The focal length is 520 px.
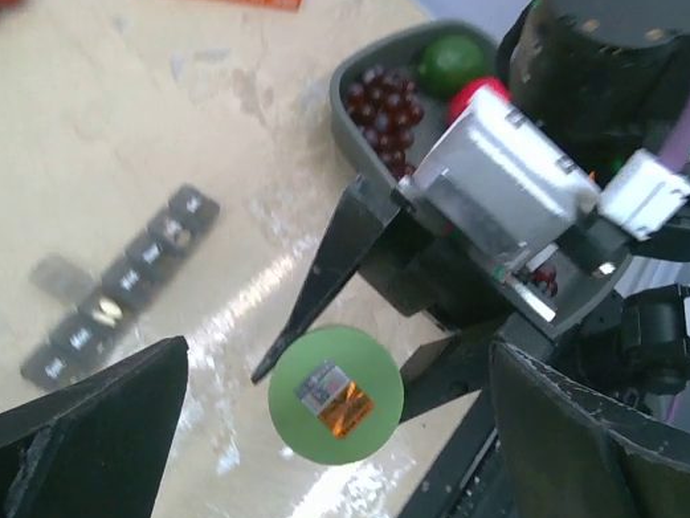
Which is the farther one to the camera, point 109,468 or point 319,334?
point 319,334

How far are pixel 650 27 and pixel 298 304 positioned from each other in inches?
6.78

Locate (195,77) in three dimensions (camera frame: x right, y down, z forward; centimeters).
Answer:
(-15.4, -18.7, 53.7)

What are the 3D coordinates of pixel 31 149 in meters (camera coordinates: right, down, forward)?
(-0.274, -0.096, 0.458)

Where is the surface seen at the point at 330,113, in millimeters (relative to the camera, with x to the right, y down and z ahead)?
(-16, -161, 575)

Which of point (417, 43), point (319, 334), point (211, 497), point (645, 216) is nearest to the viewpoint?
point (645, 216)

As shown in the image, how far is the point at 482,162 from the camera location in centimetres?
13.8

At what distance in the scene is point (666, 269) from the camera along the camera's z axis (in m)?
0.644

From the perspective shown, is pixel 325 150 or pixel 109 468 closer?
pixel 109 468

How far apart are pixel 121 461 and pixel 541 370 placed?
0.091 m

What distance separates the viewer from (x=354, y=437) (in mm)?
187

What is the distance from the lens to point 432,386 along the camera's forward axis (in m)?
0.218

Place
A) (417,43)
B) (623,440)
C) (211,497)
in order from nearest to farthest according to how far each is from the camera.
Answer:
(623,440), (211,497), (417,43)

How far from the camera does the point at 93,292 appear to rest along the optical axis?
42.5 cm

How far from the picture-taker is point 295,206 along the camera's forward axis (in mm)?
519

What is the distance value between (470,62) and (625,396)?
1.314 feet

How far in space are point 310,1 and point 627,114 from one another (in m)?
0.515

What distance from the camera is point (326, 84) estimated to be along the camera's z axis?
588 millimetres

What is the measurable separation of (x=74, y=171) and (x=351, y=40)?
1.148 feet

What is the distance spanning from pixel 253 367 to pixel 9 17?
40.3cm

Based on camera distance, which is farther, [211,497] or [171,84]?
[171,84]

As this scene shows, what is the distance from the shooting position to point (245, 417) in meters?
0.431

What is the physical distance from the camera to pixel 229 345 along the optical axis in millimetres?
449
